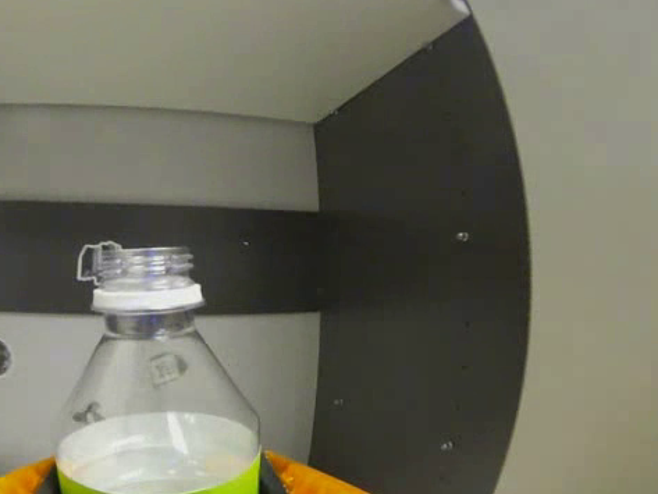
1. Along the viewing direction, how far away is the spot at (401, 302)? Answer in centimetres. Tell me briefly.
Maybe 35.6 centimetres.
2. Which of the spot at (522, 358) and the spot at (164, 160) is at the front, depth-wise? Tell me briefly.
the spot at (522, 358)
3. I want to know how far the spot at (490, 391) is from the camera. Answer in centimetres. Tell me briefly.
25.6 centimetres or so.
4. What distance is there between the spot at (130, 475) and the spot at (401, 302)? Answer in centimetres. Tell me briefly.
I'd say 28.6 centimetres.
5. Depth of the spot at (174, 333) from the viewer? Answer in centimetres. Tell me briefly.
Depth: 11.5 centimetres.
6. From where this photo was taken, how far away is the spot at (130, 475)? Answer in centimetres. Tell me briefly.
It's about 9.1 centimetres away.
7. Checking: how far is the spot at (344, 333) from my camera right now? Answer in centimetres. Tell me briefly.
Looks like 42.8 centimetres.
